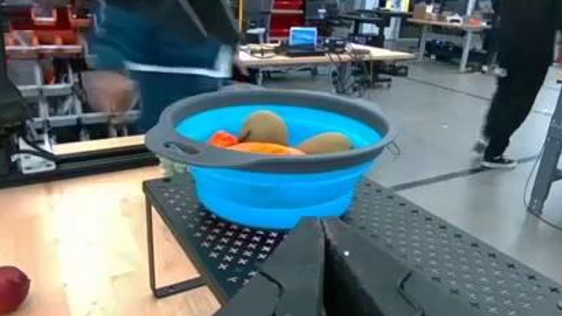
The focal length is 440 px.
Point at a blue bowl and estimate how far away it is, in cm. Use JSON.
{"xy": [264, 190], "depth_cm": 32.0}
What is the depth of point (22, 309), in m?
0.454
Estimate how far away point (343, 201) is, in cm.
36.8
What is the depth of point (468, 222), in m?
2.412
